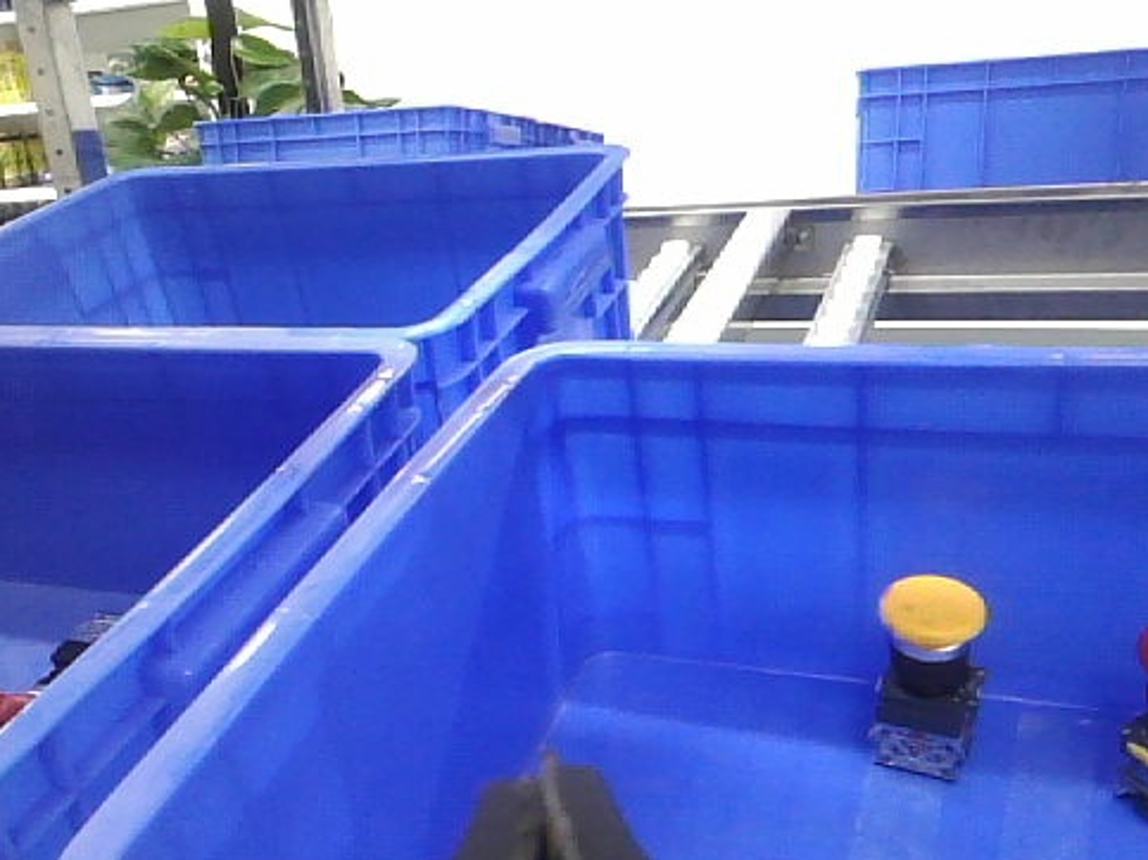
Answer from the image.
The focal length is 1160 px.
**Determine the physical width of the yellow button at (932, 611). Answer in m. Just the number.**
0.037

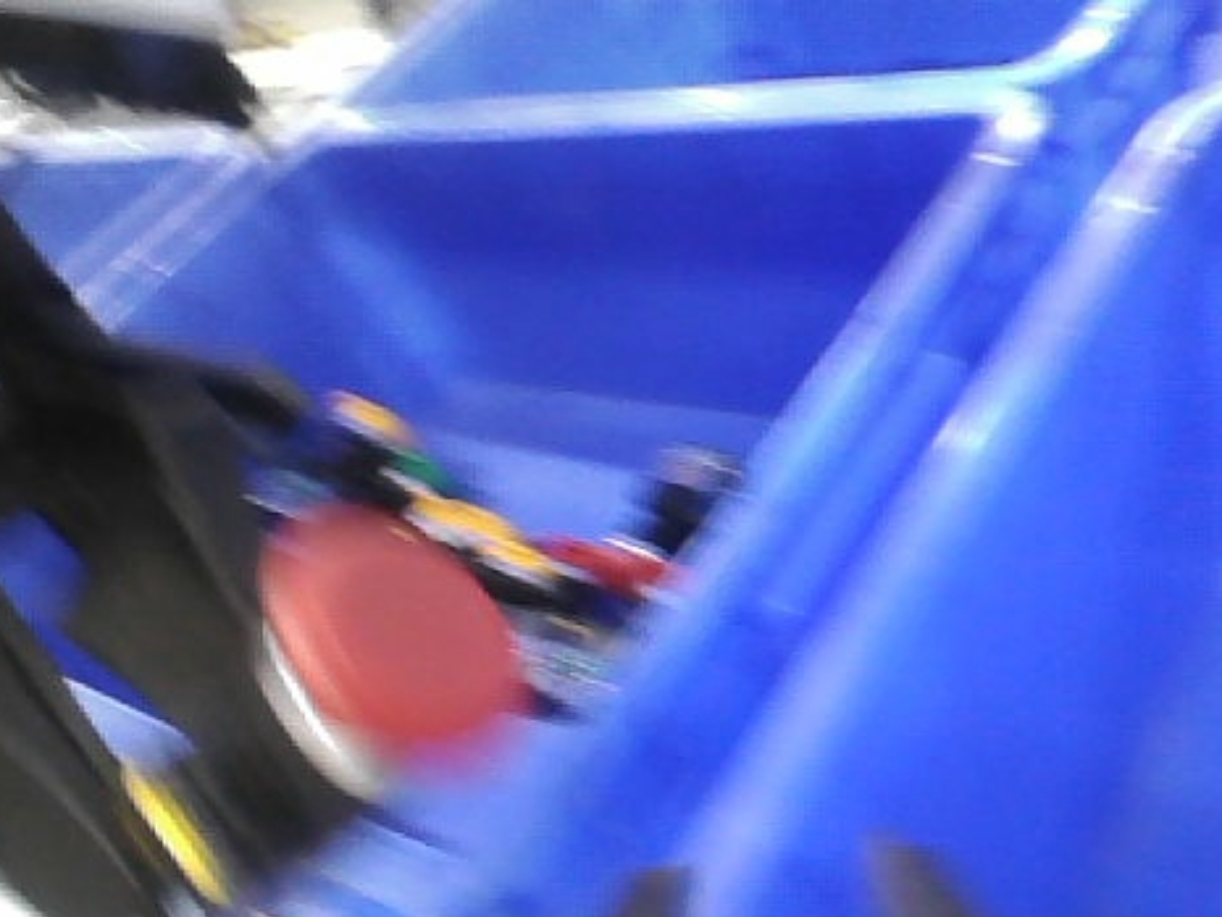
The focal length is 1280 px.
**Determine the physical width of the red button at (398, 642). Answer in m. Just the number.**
0.029

